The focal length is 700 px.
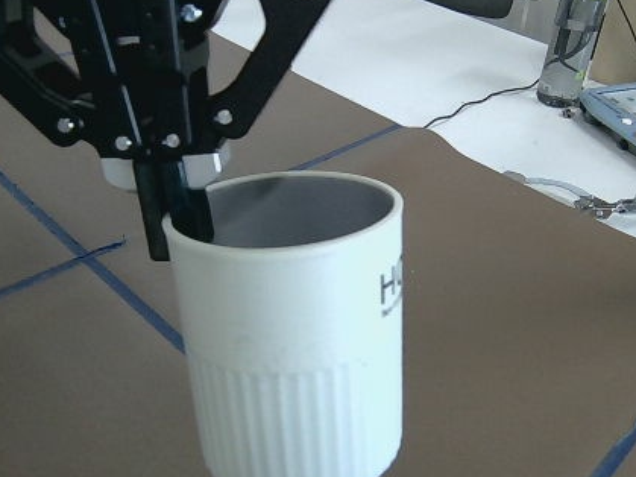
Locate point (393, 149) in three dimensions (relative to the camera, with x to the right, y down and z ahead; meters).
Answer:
(0.084, -0.098, 0.766)

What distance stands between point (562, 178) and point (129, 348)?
65.9 cm

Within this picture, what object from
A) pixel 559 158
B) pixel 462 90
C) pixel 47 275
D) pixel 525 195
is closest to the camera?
pixel 47 275

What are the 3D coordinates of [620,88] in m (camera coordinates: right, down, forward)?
(0.495, -0.245, 1.124)

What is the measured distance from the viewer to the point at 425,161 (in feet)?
2.455

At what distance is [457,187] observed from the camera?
711 millimetres

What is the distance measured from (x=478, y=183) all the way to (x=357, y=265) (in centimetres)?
52.6

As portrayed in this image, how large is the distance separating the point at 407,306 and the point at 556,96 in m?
0.709

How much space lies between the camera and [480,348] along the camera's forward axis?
522mm

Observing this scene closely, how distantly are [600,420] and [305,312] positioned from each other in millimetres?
335

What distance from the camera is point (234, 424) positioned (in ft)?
0.810

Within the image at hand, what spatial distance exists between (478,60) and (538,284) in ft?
2.619

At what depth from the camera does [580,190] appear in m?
0.916

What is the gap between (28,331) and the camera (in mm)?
513

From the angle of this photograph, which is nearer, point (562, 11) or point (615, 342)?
point (615, 342)

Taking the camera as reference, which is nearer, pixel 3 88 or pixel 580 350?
pixel 3 88

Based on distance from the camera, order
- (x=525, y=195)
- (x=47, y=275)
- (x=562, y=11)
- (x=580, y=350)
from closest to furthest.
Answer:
(x=580, y=350), (x=47, y=275), (x=525, y=195), (x=562, y=11)

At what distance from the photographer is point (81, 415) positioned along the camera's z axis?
45.5 cm

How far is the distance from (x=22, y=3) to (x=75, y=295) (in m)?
0.350

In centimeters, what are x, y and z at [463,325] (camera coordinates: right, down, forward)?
(11.3, 6.8, 54.2)

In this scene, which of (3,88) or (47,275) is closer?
(3,88)

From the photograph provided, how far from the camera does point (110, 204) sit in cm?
64.9

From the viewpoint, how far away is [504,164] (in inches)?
38.02
